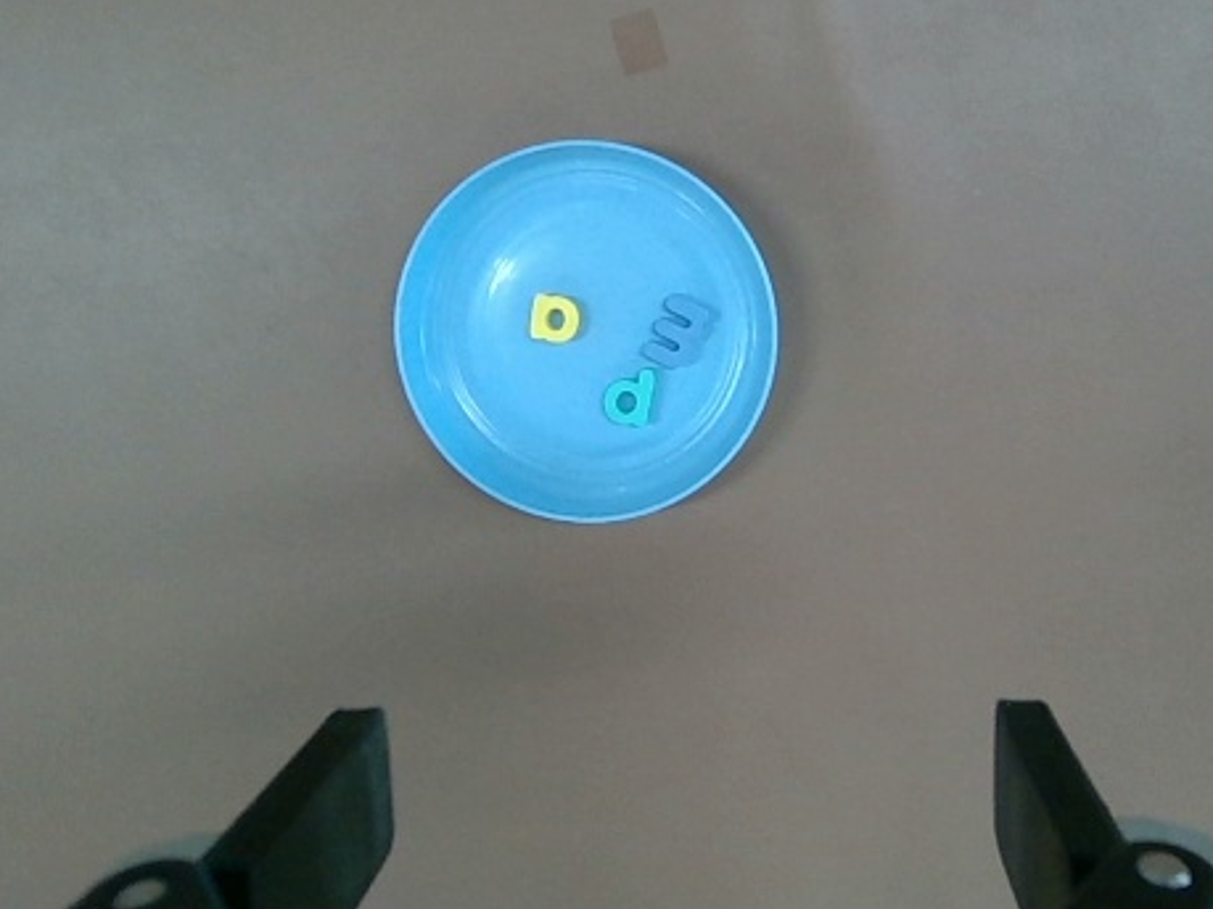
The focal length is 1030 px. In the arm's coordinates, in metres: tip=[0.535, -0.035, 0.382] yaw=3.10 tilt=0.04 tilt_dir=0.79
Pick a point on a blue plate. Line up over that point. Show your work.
Blue plate: at (585, 305)
Going straight down, the gripper lands at: (762, 372)
Error right in the image ≈ -0.094 m
Error up in the image ≈ 0.035 m
Image right, in the arm's axes = (cos(yaw), sin(yaw)) = (cos(3.10), sin(3.10)) = (-0.999, 0.042)
Image up, in the arm's axes = (-sin(yaw), cos(yaw)) = (-0.042, -0.999)
Move = error right × image right + error up × image up = -0.094 × (-0.999, 0.042) + 0.035 × (-0.042, -0.999) = (0.092, -0.039) m
Goal = tip + move = (0.535, -0.035) + (0.092, -0.039) = (0.627, -0.074) m
Distance to move = √(0.092² + (-0.039)²) = 0.100 m
Lined up already (within 0.02 m)? 0.100 ≥ 0.02, so no
